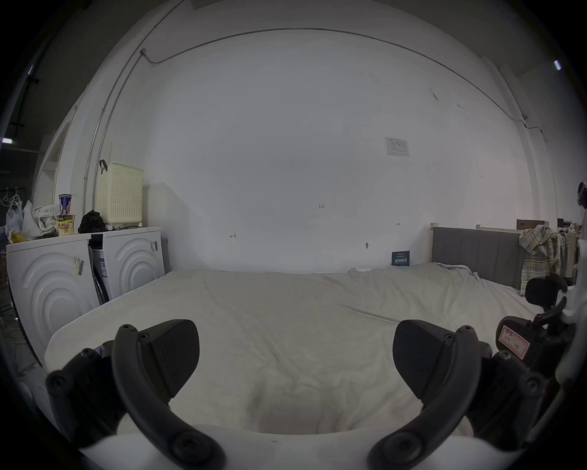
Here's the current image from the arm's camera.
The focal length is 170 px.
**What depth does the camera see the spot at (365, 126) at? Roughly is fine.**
115 cm

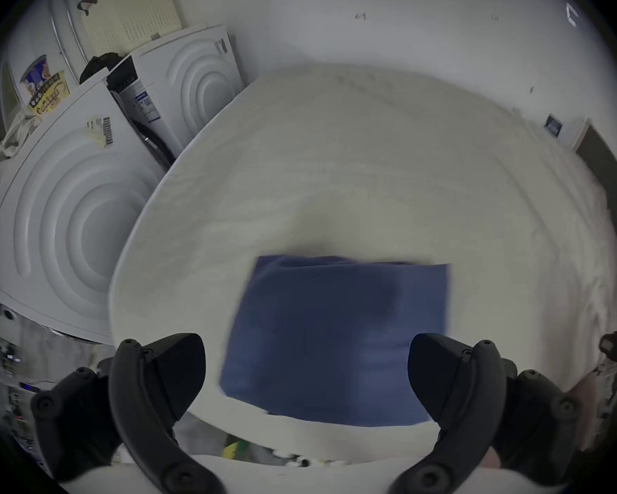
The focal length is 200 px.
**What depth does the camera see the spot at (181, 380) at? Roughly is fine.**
6 cm

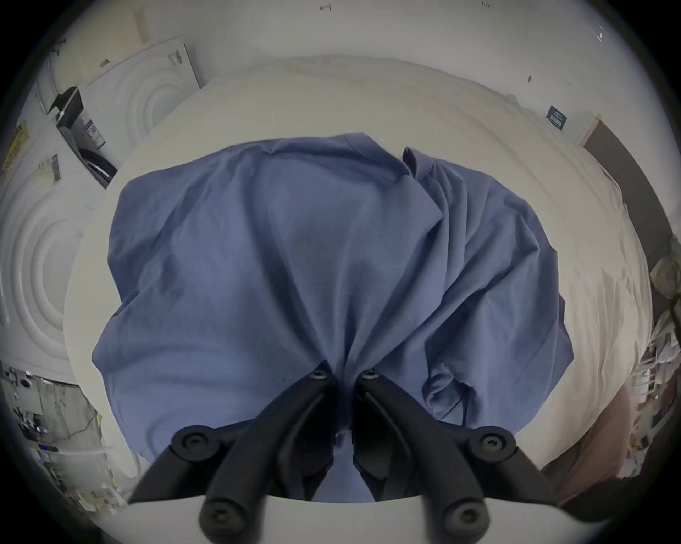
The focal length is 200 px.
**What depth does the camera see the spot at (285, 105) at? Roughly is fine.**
24 cm

